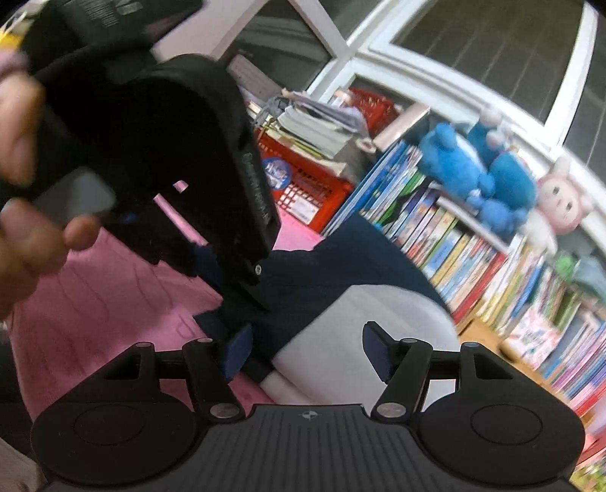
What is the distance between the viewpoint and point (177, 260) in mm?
147

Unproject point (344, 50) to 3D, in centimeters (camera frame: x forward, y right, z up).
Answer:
(74.6, 11.7, 69.4)

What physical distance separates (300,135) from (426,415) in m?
0.59

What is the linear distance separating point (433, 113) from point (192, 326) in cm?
81.3

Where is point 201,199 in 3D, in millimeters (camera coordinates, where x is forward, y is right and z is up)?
(91, -37, 21)

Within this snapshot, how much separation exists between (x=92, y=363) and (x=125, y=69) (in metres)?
0.12

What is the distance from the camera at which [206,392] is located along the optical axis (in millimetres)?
63

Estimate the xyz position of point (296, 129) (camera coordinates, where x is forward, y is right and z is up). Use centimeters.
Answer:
(57.3, -2.8, 28.8)

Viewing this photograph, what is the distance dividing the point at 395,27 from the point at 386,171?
2.058ft

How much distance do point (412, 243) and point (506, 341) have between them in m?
0.30

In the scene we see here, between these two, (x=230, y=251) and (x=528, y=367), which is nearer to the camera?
(x=230, y=251)

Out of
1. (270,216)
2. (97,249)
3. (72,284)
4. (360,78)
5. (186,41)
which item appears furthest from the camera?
(360,78)

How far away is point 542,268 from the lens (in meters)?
0.48

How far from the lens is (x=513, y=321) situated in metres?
0.49

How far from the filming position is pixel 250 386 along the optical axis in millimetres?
154

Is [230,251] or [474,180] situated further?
[474,180]

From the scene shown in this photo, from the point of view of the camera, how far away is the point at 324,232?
2.000ft

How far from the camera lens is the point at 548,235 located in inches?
19.82

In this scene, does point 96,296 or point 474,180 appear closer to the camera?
point 96,296

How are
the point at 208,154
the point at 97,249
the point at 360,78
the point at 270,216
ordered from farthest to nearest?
the point at 360,78, the point at 97,249, the point at 270,216, the point at 208,154

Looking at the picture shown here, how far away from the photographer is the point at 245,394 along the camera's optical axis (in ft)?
0.48

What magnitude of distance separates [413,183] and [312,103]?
28.8 cm

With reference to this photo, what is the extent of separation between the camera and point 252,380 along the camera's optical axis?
15.8cm
